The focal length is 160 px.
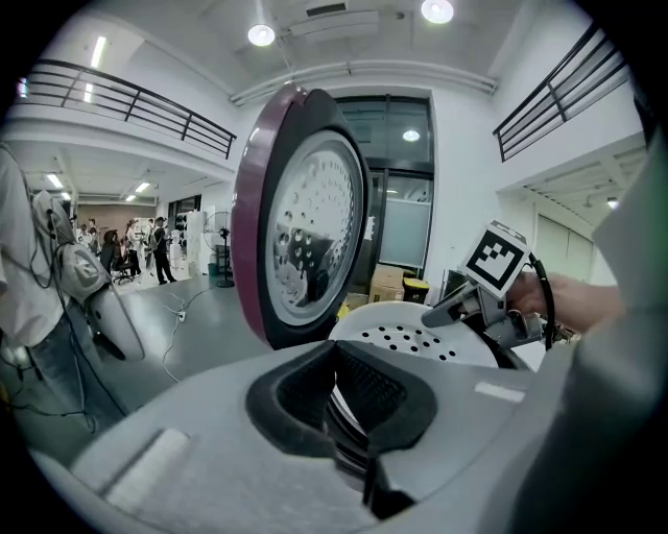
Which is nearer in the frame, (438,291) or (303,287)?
(303,287)

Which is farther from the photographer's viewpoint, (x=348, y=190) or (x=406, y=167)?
(x=406, y=167)

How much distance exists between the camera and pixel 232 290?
2675 mm

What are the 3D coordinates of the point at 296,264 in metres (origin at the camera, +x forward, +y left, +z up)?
(0.161, 0.036, 0.001)

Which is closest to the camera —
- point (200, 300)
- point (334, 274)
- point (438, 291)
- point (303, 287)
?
point (303, 287)

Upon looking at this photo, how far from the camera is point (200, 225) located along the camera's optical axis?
10.735 ft

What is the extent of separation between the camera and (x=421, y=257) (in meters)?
2.869

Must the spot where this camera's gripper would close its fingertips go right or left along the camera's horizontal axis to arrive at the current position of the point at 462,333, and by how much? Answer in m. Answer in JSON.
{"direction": "right", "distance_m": 0.188}

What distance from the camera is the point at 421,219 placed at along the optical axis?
2.755 metres

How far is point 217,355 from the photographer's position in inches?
45.45

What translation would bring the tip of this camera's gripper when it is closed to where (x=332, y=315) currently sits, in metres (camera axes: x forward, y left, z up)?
(0.144, 0.007, -0.030)

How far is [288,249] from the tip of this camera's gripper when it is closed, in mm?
89

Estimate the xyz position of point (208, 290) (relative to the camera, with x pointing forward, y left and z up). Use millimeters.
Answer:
(2490, 2320, -471)

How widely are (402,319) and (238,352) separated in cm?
161.1

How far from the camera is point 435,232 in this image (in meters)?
2.455

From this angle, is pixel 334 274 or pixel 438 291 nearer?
pixel 334 274

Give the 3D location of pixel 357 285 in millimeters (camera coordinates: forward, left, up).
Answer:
(3271, -539, -418)

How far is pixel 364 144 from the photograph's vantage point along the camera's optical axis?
2.790 metres

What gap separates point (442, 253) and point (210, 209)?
5288 mm

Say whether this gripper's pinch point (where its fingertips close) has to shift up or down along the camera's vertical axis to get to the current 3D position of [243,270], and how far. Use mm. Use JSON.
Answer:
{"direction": "up", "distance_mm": 50}

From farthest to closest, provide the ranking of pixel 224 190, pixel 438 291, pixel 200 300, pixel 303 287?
pixel 224 190
pixel 438 291
pixel 200 300
pixel 303 287

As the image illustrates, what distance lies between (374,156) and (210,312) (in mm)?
3956

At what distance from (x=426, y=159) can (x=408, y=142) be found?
1.663 ft

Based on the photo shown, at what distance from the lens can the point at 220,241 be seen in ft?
10.428

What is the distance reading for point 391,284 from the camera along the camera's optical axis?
2.356 metres

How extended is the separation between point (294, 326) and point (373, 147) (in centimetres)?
372.3

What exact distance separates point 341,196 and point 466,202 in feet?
10.680
